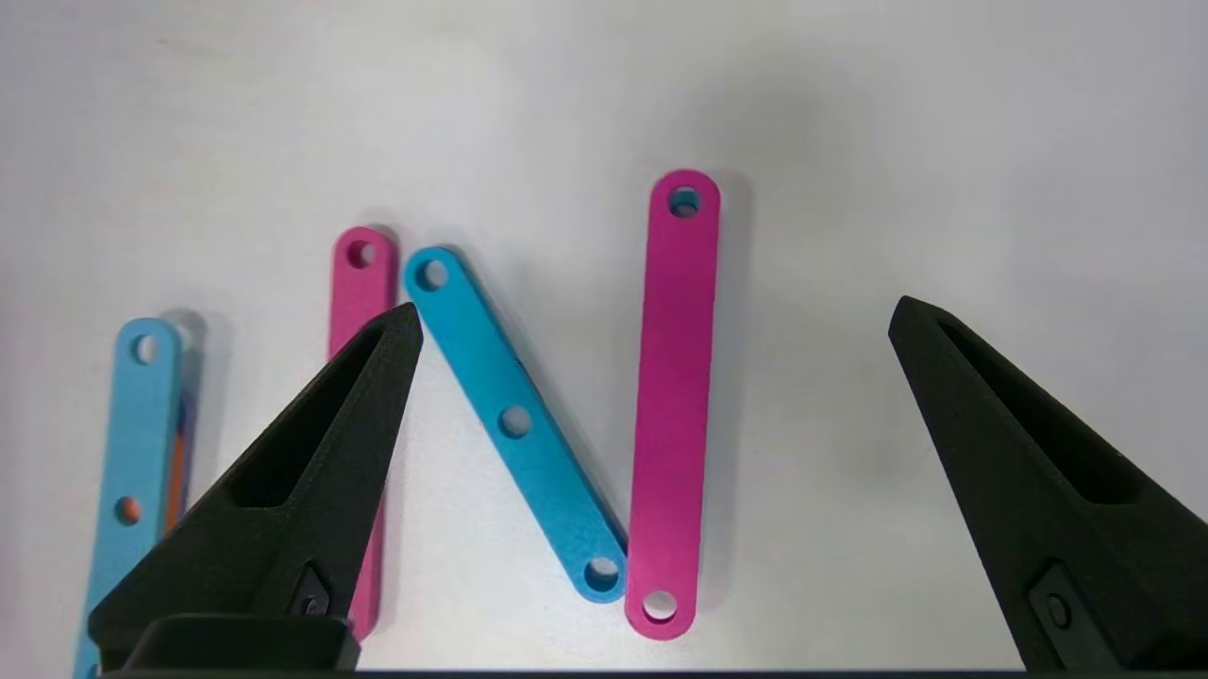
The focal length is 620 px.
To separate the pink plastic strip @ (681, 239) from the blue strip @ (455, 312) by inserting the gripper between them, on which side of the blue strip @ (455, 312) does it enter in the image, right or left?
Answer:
right
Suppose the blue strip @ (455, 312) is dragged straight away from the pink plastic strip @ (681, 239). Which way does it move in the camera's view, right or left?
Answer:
left
